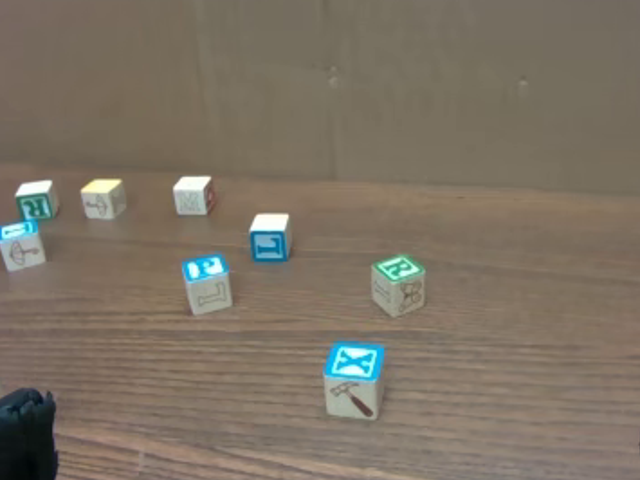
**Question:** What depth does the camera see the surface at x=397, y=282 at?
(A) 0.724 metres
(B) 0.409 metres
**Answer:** (B)

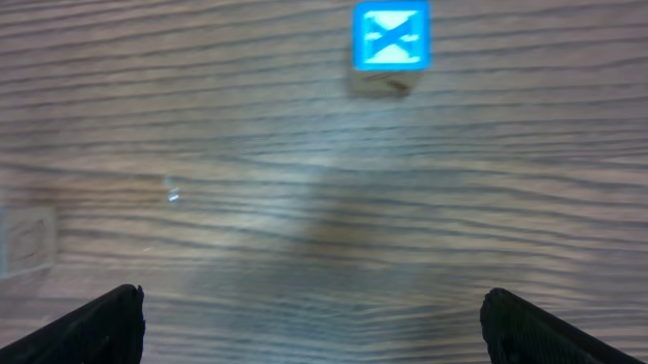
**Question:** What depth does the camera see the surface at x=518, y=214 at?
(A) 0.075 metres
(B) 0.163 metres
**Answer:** (B)

